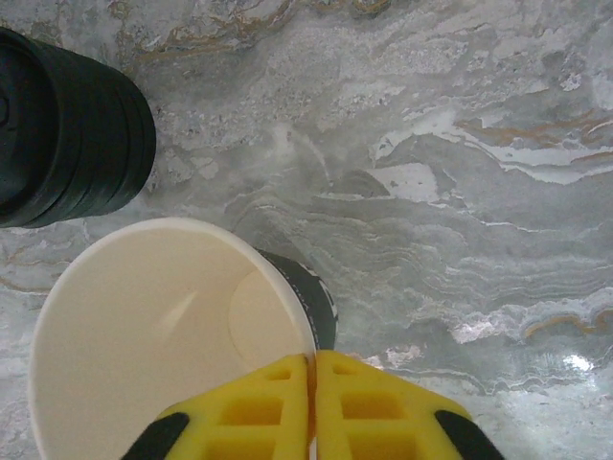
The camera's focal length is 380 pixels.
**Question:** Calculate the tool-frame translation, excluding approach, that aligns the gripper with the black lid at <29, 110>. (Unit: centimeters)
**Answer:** Left 11.7 centimeters and up 5.1 centimeters

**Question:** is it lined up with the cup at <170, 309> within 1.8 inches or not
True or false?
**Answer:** False

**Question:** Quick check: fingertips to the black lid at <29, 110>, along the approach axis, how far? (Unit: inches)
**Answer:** 3.6 inches

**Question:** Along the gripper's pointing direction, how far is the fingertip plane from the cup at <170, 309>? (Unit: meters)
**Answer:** 0.052 meters

